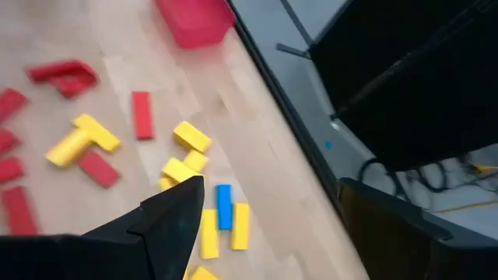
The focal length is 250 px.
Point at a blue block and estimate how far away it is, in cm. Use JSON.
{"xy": [223, 189], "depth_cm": 43.7}
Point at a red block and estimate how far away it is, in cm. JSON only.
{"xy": [92, 163], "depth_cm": 39.1}
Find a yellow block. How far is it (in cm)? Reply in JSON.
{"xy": [191, 137], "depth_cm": 44.3}
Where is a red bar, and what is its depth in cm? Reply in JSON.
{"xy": [144, 131], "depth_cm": 43.5}
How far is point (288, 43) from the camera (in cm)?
187.1
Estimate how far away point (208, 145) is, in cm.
45.7
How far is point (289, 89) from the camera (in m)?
1.704
